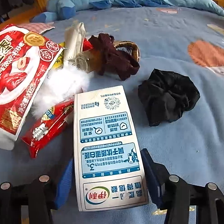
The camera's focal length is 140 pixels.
Input: Estimate the white carton at column 108, row 146's real width, not how big it looks in the image. I need it in cm. Round it. Write numbers in words.
Output: five centimetres
Input: Which one's further back, the maroon cloth at column 115, row 59 or the bed at column 209, row 124?
Output: the maroon cloth
Input: Say which is more distant from the camera: the white carton at column 108, row 146 or the smaller red wrapper at column 48, row 126.
Output: the smaller red wrapper
